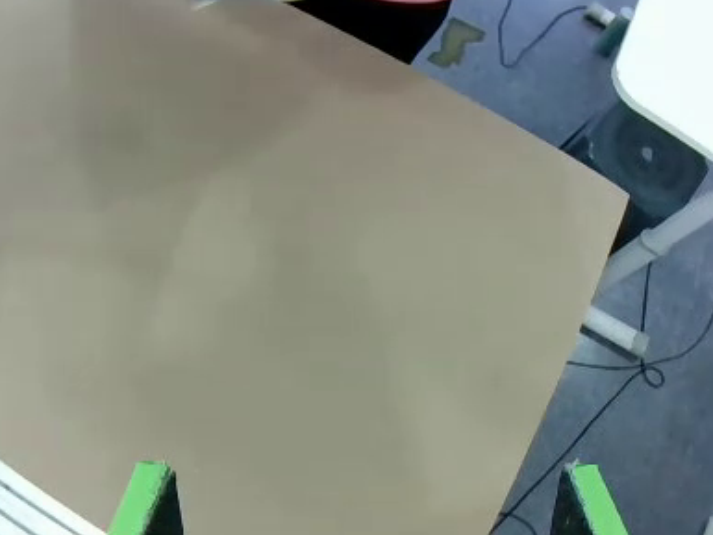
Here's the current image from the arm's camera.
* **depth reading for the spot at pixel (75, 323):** 61.6 cm
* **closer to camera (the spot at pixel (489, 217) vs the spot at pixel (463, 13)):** the spot at pixel (489, 217)
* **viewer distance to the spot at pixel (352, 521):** 59.5 cm
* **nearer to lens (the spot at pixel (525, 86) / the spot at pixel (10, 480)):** the spot at pixel (10, 480)
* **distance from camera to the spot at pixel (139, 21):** 73.7 cm
